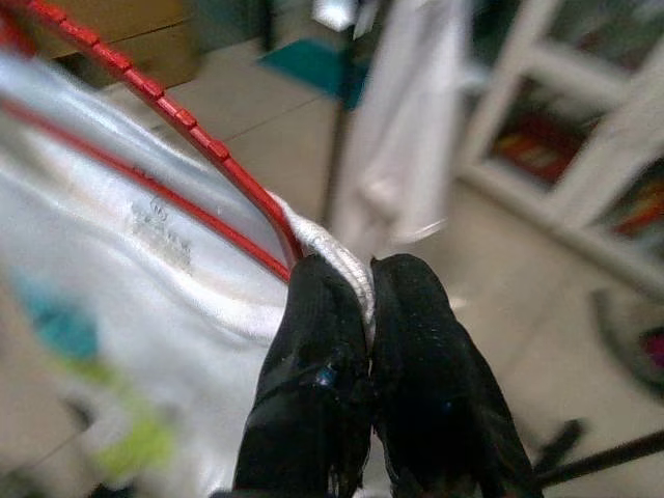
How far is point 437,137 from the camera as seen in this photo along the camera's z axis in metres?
0.446

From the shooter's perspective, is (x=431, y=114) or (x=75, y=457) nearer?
(x=431, y=114)

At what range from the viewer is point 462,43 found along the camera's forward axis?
0.400 m

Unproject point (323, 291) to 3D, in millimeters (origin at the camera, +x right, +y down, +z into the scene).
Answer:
(-1, 8, 72)

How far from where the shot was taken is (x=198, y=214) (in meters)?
0.121

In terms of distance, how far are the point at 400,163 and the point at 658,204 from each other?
2.917 feet

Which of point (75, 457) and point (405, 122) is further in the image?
point (75, 457)

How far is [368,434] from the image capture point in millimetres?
65

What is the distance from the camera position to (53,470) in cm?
80.4

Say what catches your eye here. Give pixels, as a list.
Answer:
- red hanger (243, 181)

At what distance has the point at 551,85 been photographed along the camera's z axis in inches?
40.52

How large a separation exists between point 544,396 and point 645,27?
0.811m

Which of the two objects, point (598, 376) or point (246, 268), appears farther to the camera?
point (598, 376)

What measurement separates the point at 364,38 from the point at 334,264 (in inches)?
27.06

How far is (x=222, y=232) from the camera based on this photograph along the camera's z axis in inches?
4.65

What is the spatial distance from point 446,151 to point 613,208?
2.939ft

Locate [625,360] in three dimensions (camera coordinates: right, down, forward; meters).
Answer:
(0.704, 0.273, 0.996)

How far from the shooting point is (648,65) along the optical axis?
0.872m
